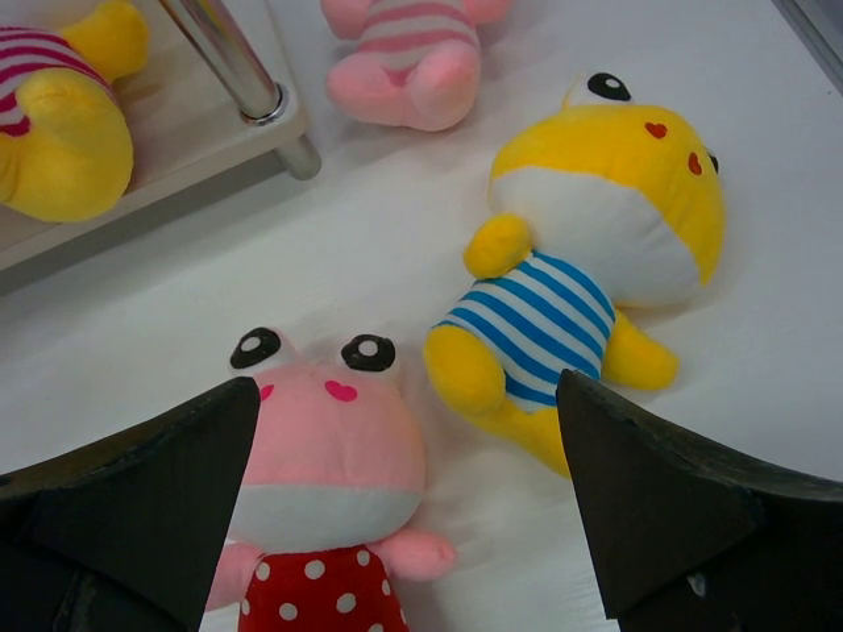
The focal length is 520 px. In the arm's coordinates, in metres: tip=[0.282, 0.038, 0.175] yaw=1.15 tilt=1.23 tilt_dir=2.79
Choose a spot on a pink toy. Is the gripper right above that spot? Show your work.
Pink toy: at (332, 490)
Going straight down, the gripper lands at: (470, 445)
Offset right in the image ≈ -0.046 m
Offset up in the image ≈ -0.026 m
Image right, in the arm's axes = (cos(yaw), sin(yaw)) = (cos(1.15), sin(1.15)) = (0.408, 0.913)
Image up, in the arm's axes = (-sin(yaw), cos(yaw)) = (-0.913, 0.408)
Move = offset right × image right + offset up × image up = -0.046 × (0.408, 0.913) + (-0.026) × (-0.913, 0.408) = (0.005, -0.053) m
Target = tip + move = (0.282, 0.038) + (0.005, -0.053) = (0.287, -0.015) m
Distance to move = √(0.005² + (-0.053)²) = 0.053 m
Lined up (within 0.02 m)? 0.053 ≥ 0.02, so no
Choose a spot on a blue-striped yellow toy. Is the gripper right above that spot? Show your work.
Blue-striped yellow toy: at (607, 224)
Going straight down, the gripper lands at: (470, 445)
Offset right in the image ≈ 0.075 m
Offset up in the image ≈ 0.085 m
Image right, in the arm's axes = (cos(yaw), sin(yaw)) = (cos(1.15), sin(1.15)) = (0.408, 0.913)
Image up, in the arm's axes = (-sin(yaw), cos(yaw)) = (-0.913, 0.408)
Move = offset right × image right + offset up × image up = 0.075 × (0.408, 0.913) + 0.085 × (-0.913, 0.408) = (-0.047, 0.103) m
Target = tip + move = (0.282, 0.038) + (-0.047, 0.103) = (0.235, 0.141) m
Distance to move = √((-0.047)² + 0.103²) = 0.113 m
Lined up (within 0.02 m)? 0.113 ≥ 0.02, so no
